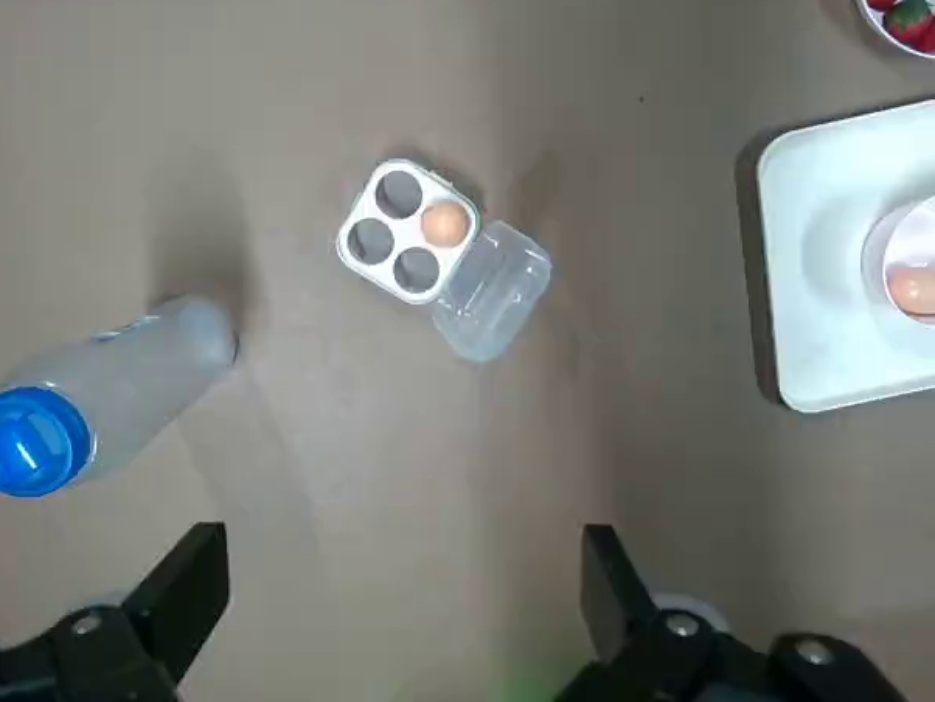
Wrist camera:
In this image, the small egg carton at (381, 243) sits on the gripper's left.
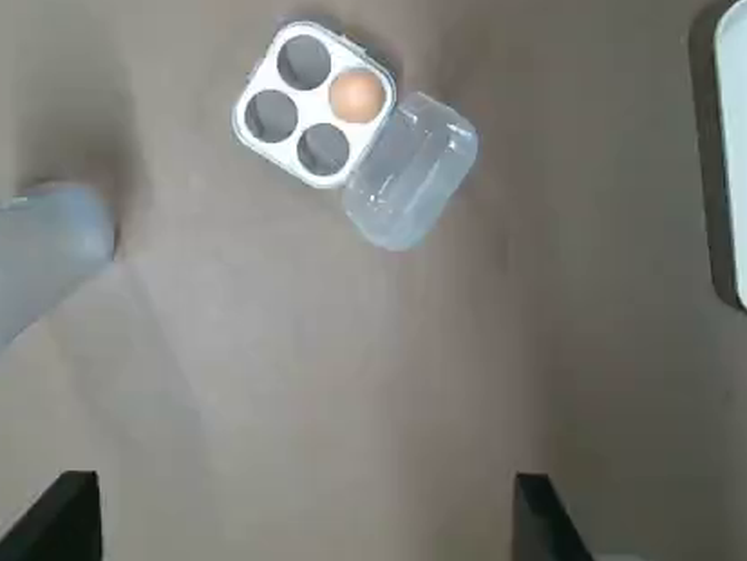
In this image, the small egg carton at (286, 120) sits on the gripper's left.
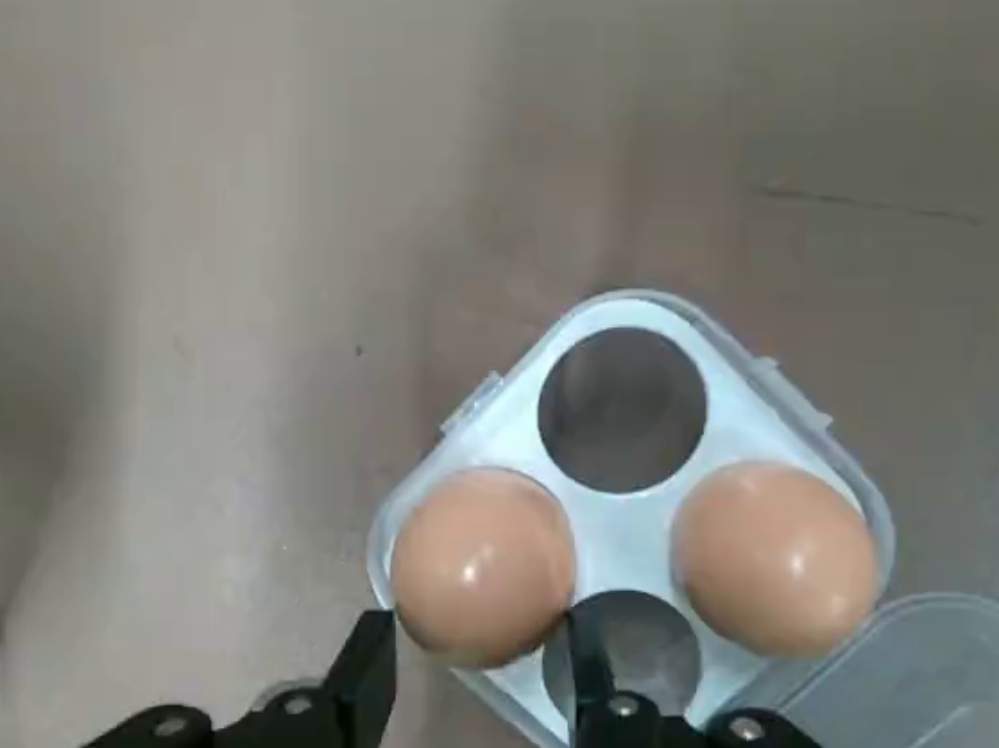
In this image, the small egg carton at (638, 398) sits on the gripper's right.
